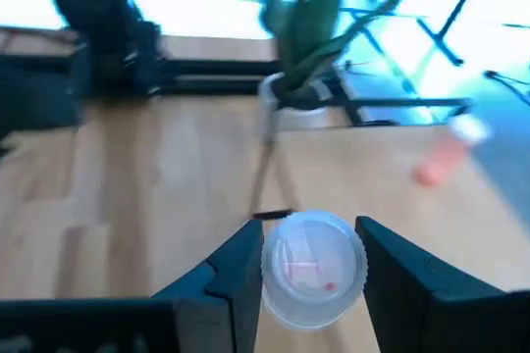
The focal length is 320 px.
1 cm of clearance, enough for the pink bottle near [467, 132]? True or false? False.
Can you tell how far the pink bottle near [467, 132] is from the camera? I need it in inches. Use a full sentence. The z-distance from the camera to the pink bottle near [467, 132] is 9 in.
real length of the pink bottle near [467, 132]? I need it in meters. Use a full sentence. In the real world, the longest dimension of the pink bottle near [467, 132] is about 0.07 m.
